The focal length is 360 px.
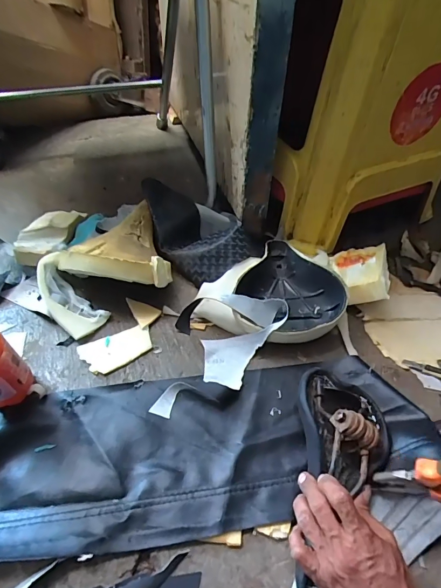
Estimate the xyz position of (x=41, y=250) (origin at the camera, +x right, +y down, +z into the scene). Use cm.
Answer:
(-30.7, -7.5, 62.6)

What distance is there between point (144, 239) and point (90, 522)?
1.356ft

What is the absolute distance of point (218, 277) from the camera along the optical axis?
2.087 feet

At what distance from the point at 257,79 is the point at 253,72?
1.3 cm

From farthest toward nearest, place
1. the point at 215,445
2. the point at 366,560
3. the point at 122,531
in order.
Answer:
the point at 215,445
the point at 122,531
the point at 366,560

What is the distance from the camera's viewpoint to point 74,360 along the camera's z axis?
552mm

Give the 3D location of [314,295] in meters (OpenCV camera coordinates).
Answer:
(0.159, 0.002, 0.615)

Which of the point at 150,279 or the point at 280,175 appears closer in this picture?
the point at 150,279

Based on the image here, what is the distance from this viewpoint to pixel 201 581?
0.401m

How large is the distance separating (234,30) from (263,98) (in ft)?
0.317

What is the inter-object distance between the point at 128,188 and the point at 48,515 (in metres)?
0.638

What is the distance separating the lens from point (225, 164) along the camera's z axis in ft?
2.267

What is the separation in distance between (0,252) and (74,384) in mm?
284

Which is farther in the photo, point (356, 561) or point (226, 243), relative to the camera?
point (226, 243)

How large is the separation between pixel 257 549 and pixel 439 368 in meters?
0.384

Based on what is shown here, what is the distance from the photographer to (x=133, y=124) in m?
0.998

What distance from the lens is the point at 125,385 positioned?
529 millimetres

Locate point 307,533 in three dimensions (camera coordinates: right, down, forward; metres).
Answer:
(0.094, 0.258, 0.393)

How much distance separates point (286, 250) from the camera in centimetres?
67.7

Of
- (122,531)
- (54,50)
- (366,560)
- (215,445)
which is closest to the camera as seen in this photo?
(366,560)

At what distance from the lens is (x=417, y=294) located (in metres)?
0.659

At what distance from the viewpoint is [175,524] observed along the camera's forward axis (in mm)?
424

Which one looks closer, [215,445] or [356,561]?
[356,561]
